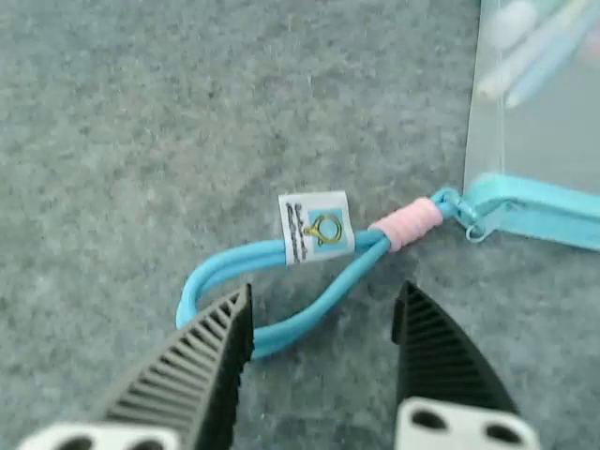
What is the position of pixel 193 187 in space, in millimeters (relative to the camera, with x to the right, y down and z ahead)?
(-53, -20, 211)

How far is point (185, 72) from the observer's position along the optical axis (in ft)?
0.828

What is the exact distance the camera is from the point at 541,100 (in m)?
0.217

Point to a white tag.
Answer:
[317, 228]

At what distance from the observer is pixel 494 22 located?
9.68 inches

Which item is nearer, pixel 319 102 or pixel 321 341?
pixel 321 341

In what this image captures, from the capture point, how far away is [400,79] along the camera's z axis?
0.775ft

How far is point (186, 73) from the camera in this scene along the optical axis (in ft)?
0.827

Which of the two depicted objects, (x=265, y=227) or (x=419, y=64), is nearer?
(x=265, y=227)

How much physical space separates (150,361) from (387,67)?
209 mm

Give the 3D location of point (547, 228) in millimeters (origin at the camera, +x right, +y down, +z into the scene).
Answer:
(104, 0, 178)

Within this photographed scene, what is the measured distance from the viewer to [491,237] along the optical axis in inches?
7.25

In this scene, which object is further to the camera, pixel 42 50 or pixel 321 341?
pixel 42 50

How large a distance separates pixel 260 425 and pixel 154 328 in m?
0.059

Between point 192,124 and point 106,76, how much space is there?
0.229ft

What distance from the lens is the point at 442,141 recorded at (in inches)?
8.45

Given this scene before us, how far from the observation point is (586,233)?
17.6cm

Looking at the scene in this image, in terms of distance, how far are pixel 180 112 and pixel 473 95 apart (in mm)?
159

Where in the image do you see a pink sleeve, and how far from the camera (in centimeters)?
(406, 226), 17.8 centimeters
